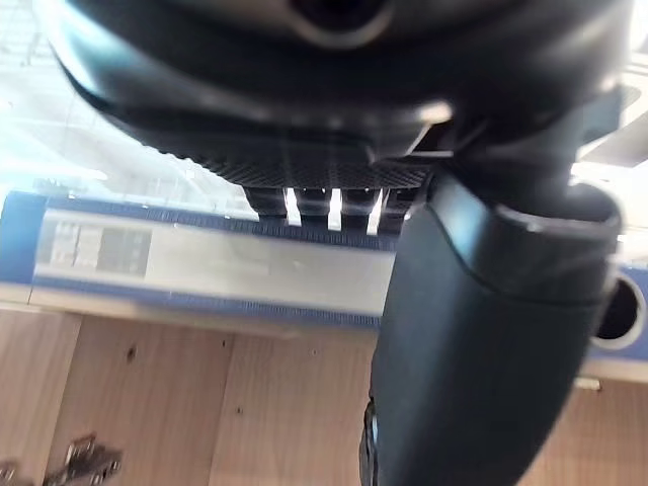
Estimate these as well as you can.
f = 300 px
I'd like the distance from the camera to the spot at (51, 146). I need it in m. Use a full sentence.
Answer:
The distance from the camera to the spot at (51, 146) is 0.181 m.
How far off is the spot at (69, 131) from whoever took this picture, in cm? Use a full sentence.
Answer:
The spot at (69, 131) has a depth from the camera of 17.5 cm.
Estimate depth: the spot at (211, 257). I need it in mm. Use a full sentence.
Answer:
The range from the camera to the spot at (211, 257) is 139 mm.
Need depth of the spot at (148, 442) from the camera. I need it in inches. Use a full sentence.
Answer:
The spot at (148, 442) is at a depth of 9.6 in.
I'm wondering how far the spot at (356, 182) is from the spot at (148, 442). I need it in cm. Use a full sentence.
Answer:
Measured point to point, the spot at (148, 442) and the spot at (356, 182) are 28.9 cm apart.
